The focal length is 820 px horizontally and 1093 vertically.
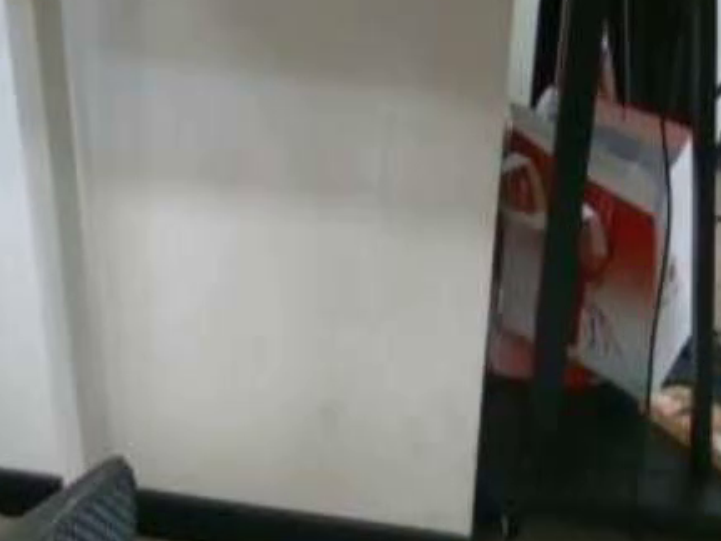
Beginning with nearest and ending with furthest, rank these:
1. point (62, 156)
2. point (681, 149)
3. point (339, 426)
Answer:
point (62, 156) → point (339, 426) → point (681, 149)

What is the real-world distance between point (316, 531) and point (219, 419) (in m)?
0.149

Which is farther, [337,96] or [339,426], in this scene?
[339,426]

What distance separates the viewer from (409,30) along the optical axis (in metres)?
0.803

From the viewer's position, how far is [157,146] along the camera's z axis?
86.0 cm

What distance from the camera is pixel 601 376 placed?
112.7 centimetres

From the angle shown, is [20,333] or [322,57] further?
[20,333]

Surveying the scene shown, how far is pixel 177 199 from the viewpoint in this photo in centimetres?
87.1

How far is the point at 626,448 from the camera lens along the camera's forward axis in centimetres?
104.8

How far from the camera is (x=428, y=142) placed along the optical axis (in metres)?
0.826

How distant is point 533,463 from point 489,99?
38.2 centimetres

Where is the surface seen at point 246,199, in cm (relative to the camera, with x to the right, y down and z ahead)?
(-11.5, -5.2, 86.2)

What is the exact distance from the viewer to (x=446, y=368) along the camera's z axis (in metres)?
0.883

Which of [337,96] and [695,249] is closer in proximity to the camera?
[337,96]

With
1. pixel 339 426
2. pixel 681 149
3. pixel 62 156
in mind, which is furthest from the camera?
pixel 681 149

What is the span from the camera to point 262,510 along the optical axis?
94.9cm

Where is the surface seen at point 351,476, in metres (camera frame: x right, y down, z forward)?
(-0.008, 0.180, 0.931)

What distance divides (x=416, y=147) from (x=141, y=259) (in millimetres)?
310

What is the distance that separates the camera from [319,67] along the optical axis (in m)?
0.820

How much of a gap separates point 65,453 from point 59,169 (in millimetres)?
230

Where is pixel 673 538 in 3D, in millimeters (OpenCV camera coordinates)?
(411, 263, 1025)

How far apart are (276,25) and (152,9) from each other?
0.400ft

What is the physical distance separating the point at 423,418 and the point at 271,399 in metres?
0.171
